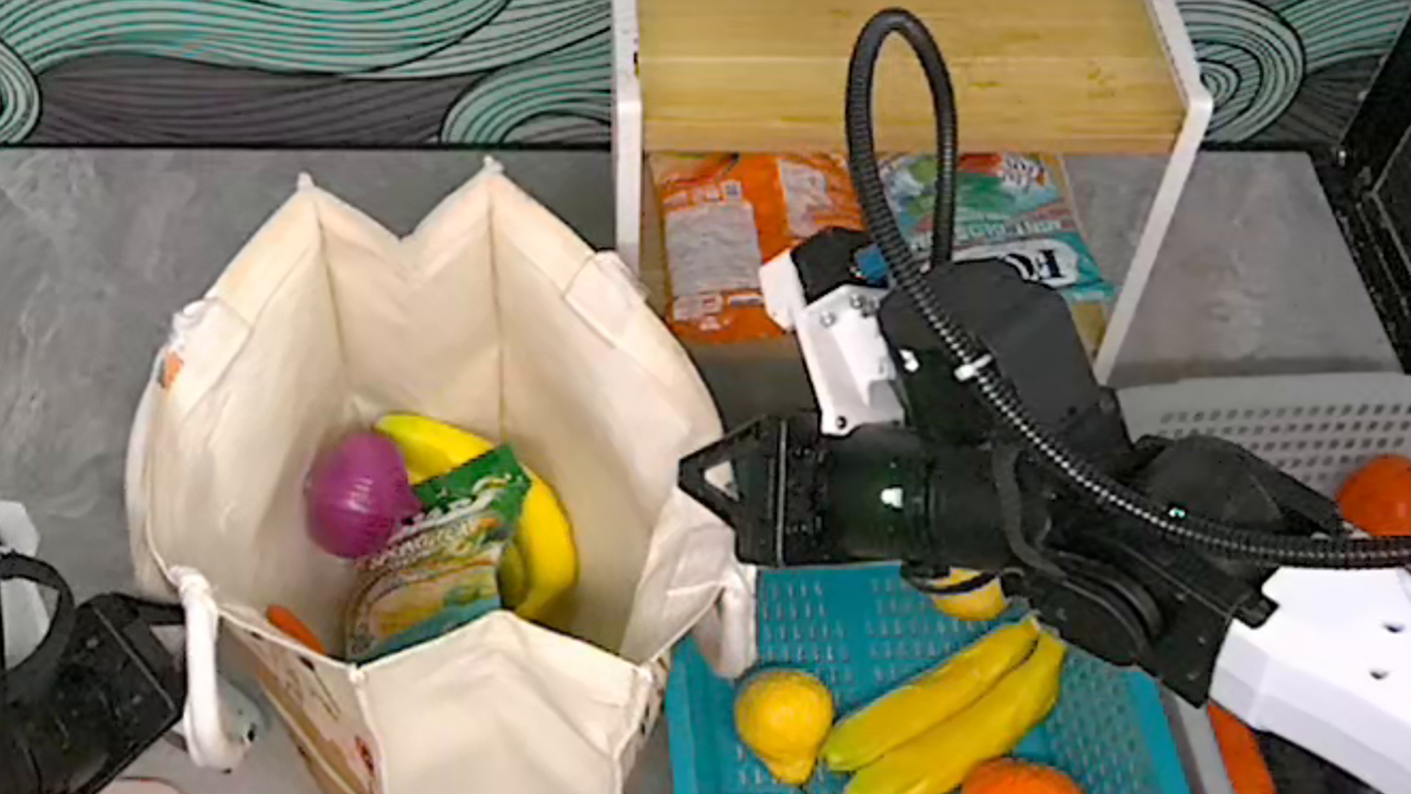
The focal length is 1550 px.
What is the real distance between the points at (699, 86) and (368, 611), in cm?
35.4
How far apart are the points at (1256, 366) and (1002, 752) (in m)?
0.387
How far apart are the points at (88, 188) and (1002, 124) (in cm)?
73.2
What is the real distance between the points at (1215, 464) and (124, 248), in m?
0.852
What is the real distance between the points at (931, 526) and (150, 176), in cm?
79.7
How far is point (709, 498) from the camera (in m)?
0.730
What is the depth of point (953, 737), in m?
0.899
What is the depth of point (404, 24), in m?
1.182
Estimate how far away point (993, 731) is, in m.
0.899
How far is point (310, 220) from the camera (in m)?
0.811
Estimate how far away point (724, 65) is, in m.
0.810
